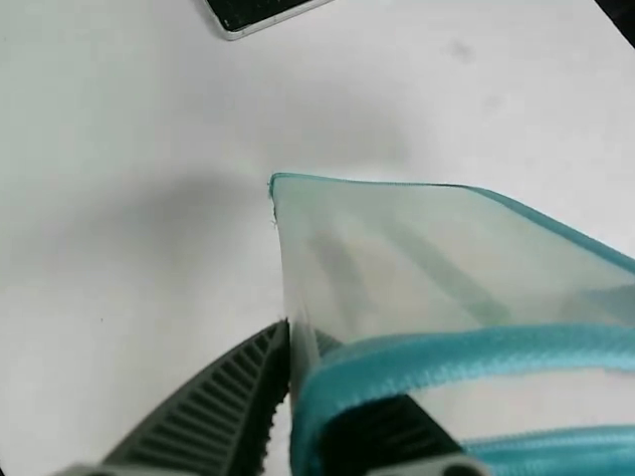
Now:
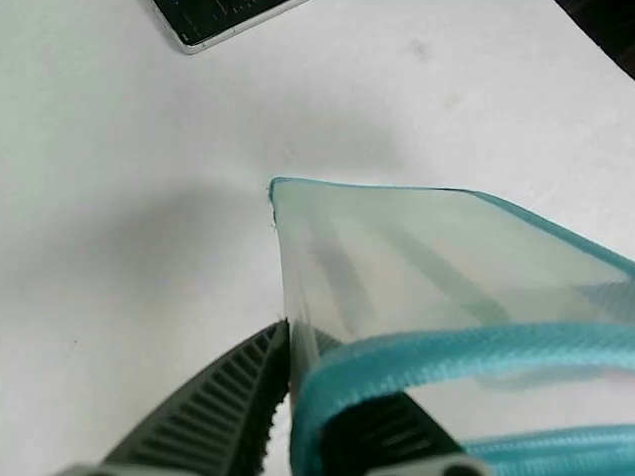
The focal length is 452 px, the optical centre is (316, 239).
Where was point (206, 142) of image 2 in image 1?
[240, 128]
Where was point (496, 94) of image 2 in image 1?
[531, 101]
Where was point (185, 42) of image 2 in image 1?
[226, 28]
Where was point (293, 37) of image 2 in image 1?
[332, 30]
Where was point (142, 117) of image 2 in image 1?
[179, 100]
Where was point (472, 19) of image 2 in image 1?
[512, 24]
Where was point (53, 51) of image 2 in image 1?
[96, 28]
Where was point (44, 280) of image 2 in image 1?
[75, 253]
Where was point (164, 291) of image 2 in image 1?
[190, 273]
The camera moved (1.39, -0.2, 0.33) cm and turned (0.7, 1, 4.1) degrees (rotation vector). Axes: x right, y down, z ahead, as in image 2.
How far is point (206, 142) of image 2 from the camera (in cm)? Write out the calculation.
Same point in image 1: (240, 128)
Lens distortion: small
Without the rotation = (240, 128) rotated by (-0.7, -1, -4.1) degrees = (225, 139)
Disparity in x = 225 − 206 = 19 px
Pixels from centre = 225 − 316 = -91 px
Depth = (focal length × move right − pixels from centre × move ahead) / disparity = (452 × 1.39 − (-91) × 0.33) / 19 = (628.28 − (-30.03)) / 19 = 658.31 / 19 = 34.6 cm
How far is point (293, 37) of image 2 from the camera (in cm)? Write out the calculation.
Same point in image 1: (332, 30)
Lens distortion: small
Without the rotation = (332, 30) rotated by (-0.7, -1, -4.1) degrees = (309, 36)
Disparity in x = 309 − 293 = 16 px
Pixels from centre = 309 − 316 = -7 px
Depth = (focal length × move right − pixels from centre × move ahead) / disparity = (452 × 1.39 − (-7) × 0.33) / 16 = (628.28 − (-2.31)) / 16 = 630.59 / 16 = 39.4 cm
